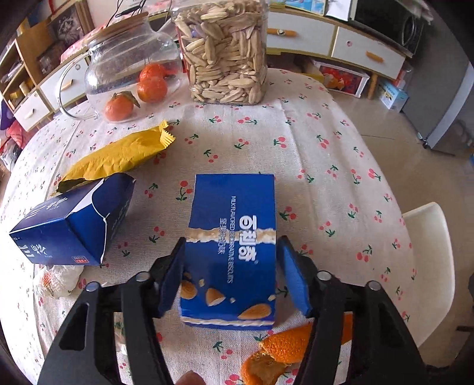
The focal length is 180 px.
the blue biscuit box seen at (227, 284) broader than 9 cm Nope.
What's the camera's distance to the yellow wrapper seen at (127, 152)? The yellow wrapper seen at (127, 152) lies at roughly 12.0 cm from the camera.
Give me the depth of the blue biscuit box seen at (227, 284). Relative to the camera, the blue biscuit box seen at (227, 284) sits at a depth of 9.1 cm.
